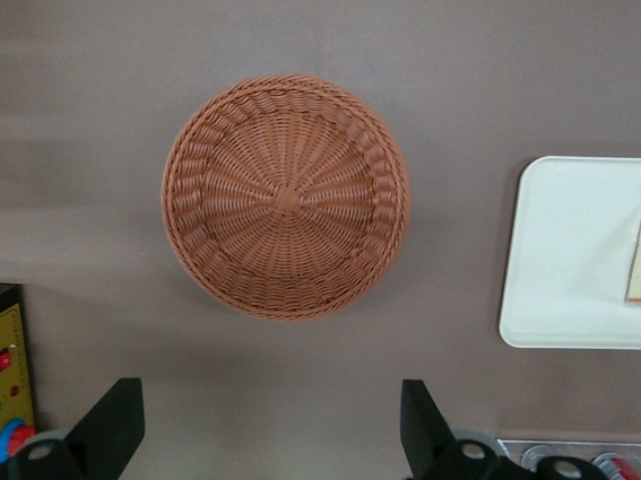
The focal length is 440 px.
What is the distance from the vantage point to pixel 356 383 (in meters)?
0.640

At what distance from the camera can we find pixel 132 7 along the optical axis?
1.680 ft

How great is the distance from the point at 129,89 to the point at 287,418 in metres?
0.504

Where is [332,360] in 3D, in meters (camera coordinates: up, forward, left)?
(-0.174, 0.630, -0.018)

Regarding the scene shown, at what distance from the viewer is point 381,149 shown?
0.508 meters

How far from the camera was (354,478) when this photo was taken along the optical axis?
0.680 m

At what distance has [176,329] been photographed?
0.613m

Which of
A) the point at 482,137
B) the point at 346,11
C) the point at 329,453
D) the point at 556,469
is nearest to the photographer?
the point at 556,469

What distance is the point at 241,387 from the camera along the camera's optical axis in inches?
25.10

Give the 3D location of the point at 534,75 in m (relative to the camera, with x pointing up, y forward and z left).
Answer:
(0.202, 0.543, -0.261)

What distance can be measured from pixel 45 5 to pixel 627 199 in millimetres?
764

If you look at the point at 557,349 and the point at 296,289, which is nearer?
the point at 296,289

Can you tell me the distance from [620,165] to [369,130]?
0.337 metres

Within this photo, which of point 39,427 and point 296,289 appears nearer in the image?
point 296,289

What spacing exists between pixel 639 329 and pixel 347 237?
0.439 metres

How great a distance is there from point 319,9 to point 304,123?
132 millimetres

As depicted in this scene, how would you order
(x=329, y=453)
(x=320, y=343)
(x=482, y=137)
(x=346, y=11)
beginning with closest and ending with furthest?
(x=346, y=11) < (x=482, y=137) < (x=320, y=343) < (x=329, y=453)

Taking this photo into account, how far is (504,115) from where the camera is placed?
554 mm

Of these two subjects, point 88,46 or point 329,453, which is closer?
point 88,46

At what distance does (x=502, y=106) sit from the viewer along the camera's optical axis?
0.551 m

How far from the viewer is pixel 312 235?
0.573 meters

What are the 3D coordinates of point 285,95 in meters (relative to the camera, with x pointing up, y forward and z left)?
(0.166, 0.503, 0.040)

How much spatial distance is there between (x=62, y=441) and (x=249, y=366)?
540mm
